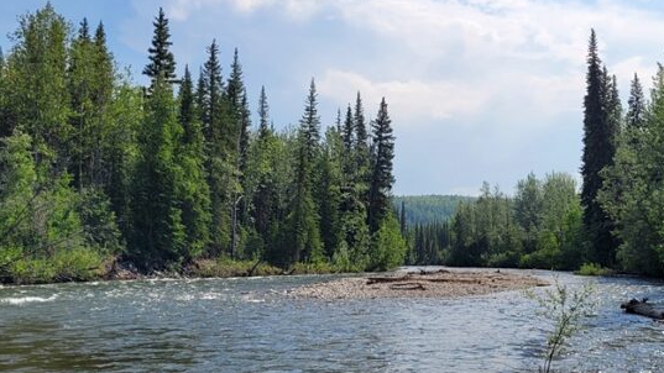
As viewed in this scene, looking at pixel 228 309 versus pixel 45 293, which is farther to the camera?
pixel 45 293

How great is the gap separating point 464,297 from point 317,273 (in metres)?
37.9

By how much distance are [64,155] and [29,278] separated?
2127 centimetres

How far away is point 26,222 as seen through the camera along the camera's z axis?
47.9 meters

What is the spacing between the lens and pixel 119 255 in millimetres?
59838

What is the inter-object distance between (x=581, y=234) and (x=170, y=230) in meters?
46.5

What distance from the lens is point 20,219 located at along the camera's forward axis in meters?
47.5

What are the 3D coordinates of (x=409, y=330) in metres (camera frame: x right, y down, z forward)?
(2.68, 4.95, 21.91)

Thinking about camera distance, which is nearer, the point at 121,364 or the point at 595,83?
the point at 121,364

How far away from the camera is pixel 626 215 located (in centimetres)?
5425

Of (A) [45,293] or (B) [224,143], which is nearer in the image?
(A) [45,293]

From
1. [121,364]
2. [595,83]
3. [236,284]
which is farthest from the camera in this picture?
[595,83]

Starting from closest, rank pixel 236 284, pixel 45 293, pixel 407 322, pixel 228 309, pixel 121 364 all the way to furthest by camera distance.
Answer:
pixel 121 364
pixel 407 322
pixel 228 309
pixel 45 293
pixel 236 284

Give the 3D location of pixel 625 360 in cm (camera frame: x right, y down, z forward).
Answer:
(728, 432, 1532)

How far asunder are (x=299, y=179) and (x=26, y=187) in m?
31.1

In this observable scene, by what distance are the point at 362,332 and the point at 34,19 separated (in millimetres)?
53247

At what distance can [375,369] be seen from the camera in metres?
14.8

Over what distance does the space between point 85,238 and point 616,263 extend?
51.8 metres

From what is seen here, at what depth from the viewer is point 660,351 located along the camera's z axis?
54.2 feet

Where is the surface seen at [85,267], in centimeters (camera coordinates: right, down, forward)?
(-1850, 623, 5132)

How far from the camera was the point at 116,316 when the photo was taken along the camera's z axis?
85.5ft

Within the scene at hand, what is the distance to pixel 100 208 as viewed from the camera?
197 feet

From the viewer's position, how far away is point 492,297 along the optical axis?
3701cm
